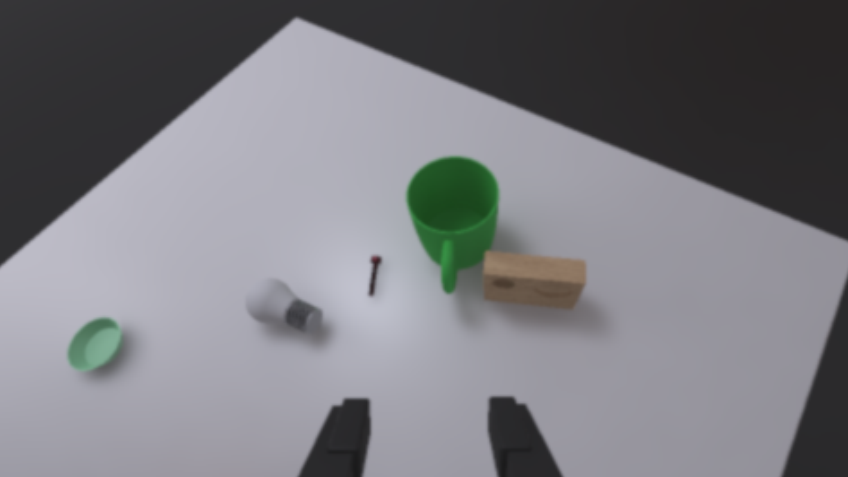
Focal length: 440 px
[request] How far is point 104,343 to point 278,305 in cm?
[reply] around 19.8 cm
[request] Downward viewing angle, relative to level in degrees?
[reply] around 61 deg
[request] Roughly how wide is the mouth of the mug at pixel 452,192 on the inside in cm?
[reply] around 7.9 cm
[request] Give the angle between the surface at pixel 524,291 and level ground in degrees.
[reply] around 90 deg
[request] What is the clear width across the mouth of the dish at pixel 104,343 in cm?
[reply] around 5.1 cm
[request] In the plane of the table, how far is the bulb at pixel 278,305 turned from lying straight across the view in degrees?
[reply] around 25 deg
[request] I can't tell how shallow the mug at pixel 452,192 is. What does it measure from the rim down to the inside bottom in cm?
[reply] around 8.1 cm
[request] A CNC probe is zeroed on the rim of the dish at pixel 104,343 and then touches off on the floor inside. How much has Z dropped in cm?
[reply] around 1.2 cm
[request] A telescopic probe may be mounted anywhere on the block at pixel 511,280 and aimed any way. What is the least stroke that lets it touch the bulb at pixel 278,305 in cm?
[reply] around 15.3 cm
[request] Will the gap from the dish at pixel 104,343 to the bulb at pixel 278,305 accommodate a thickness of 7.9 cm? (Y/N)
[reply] Y
